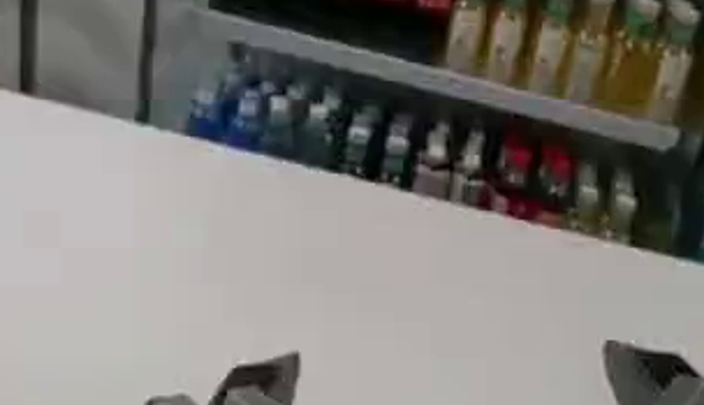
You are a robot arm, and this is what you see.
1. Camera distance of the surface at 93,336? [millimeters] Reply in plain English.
Along the camera's viewing axis, the surface at 93,336 is 413 millimeters out.
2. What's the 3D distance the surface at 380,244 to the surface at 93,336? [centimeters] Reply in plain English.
In the real scene, the surface at 380,244 and the surface at 93,336 are separated by 21.7 centimeters, point to point.
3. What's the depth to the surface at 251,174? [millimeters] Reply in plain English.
Along the camera's viewing axis, the surface at 251,174 is 627 millimeters out.
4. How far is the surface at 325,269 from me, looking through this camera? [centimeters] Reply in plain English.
In camera coordinates, the surface at 325,269 has a depth of 51.3 centimeters.
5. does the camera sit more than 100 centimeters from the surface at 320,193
No.
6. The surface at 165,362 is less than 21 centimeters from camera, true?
No.
